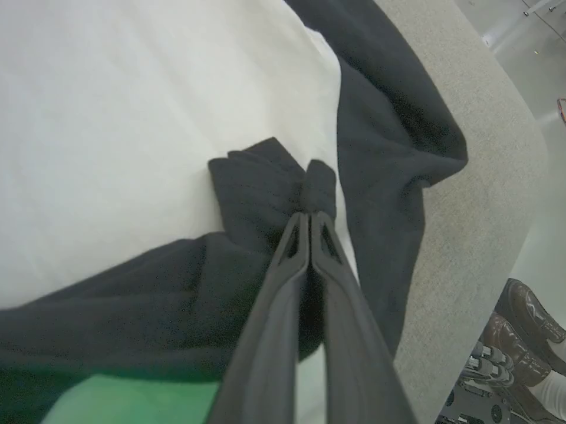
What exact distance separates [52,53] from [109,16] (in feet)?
0.109

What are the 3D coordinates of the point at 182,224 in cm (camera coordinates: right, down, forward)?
(-4.2, 0.5, 12.4)

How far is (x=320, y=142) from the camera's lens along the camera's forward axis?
149mm

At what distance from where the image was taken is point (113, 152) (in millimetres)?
126

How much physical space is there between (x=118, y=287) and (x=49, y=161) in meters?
0.057

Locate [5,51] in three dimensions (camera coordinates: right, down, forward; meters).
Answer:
(-0.115, -0.066, 0.118)

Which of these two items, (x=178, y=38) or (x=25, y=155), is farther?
(x=178, y=38)

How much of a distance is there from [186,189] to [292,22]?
10.9 cm

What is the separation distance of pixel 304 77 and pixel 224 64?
0.042 metres

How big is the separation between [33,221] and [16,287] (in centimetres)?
2.3

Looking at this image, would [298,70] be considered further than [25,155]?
Yes

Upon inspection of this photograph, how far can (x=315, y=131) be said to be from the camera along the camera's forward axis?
15.0 cm

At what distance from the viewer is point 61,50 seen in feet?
0.416

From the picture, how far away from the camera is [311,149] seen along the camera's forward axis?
14.7 centimetres

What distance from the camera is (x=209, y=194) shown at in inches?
5.29

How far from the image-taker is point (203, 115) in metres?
0.143

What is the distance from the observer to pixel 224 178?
0.415 feet

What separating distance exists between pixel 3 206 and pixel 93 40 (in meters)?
0.083

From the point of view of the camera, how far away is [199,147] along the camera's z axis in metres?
0.140

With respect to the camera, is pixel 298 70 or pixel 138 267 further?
pixel 298 70

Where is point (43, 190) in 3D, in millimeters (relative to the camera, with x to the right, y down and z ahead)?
(-90, -8, 112)
